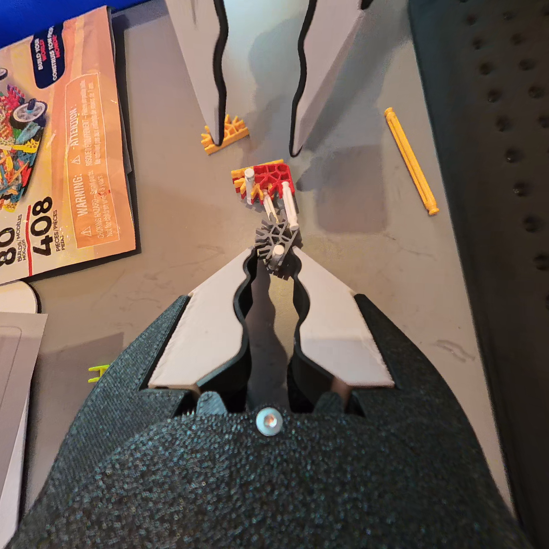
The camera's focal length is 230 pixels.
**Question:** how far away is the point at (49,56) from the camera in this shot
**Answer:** 20.8 cm.

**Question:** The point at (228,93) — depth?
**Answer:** 19.7 cm.

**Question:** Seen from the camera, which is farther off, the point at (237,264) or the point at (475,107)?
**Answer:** The point at (475,107).

